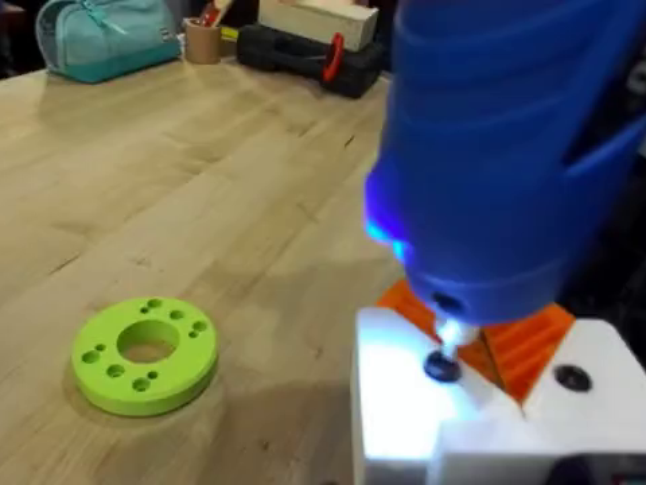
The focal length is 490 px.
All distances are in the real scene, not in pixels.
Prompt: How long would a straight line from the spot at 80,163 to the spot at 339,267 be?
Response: 29.6 cm

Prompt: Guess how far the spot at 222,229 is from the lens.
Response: 47.2 cm

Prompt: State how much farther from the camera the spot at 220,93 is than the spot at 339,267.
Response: 29.8 cm

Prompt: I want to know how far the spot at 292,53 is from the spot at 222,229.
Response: 52.3 cm

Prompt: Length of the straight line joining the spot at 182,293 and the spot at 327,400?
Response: 14.7 cm

